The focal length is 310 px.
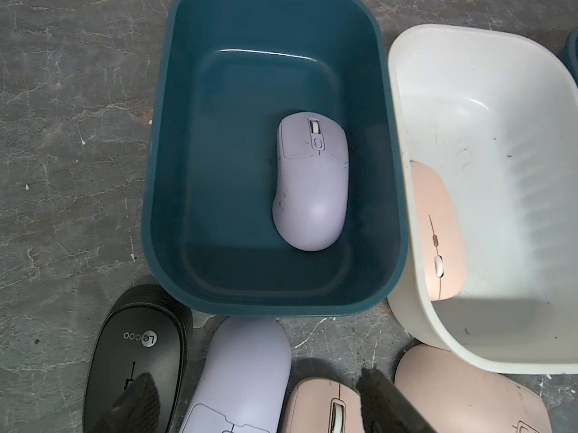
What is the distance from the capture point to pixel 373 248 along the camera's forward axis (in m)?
0.227

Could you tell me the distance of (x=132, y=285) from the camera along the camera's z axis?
0.729ft

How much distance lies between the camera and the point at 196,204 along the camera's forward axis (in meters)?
0.245

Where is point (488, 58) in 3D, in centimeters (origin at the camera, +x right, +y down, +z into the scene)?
(17.5, -13.1, 29.4)

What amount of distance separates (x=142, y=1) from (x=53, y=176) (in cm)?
18.9

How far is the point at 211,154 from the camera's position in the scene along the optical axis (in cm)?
26.1

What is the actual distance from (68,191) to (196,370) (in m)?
0.165

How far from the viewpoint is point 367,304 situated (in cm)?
18.4

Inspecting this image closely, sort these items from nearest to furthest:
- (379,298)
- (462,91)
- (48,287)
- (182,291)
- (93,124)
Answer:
(182,291), (379,298), (48,287), (93,124), (462,91)

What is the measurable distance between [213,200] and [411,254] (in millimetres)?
150

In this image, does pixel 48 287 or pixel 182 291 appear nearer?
pixel 182 291

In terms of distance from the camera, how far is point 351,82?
284mm

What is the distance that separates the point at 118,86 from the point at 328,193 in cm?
20.8

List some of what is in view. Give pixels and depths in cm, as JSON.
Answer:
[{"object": "lavender mouse", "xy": [235, 411], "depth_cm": 18.2}]

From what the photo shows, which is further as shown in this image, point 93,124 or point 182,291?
point 93,124

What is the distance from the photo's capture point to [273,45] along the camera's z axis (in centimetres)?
29.5

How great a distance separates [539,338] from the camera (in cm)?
25.6

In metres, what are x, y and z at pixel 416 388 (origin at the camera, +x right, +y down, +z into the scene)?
(0.087, 0.112, 0.223)
